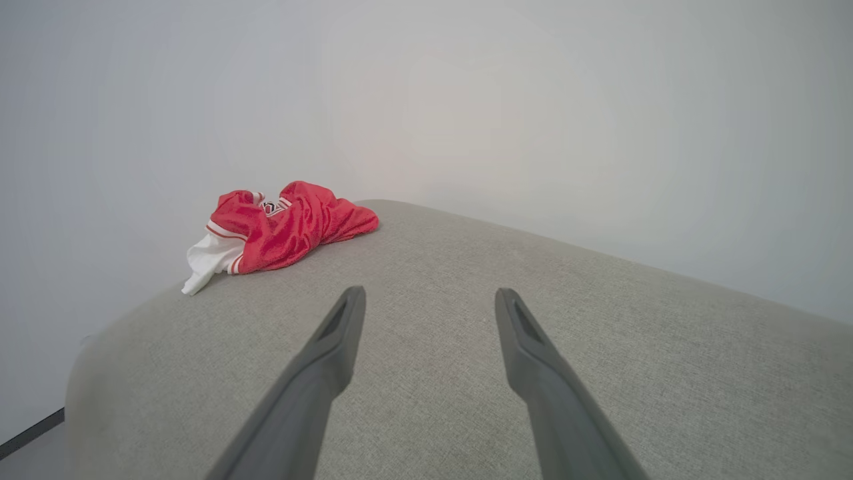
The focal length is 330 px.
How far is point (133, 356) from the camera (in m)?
0.343
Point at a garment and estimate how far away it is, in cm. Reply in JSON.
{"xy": [264, 232], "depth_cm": 42.0}
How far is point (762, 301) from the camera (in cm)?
30.0
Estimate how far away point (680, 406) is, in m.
0.209
